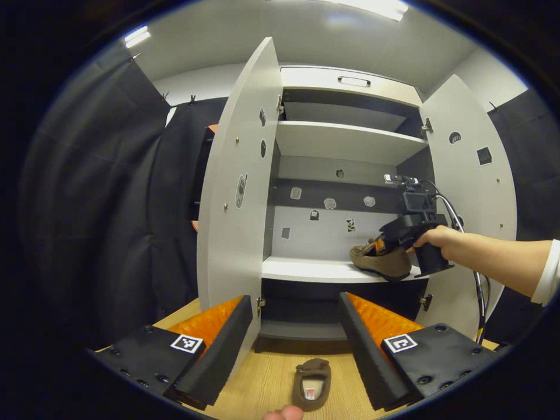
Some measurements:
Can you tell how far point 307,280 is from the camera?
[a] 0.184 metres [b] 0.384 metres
b
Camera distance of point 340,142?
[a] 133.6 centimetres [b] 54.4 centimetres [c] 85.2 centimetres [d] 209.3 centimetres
b
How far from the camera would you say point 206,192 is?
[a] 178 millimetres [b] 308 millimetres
a
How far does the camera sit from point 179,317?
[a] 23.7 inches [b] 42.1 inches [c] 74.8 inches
a
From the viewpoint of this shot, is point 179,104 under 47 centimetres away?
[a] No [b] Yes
a
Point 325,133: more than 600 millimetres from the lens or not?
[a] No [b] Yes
a
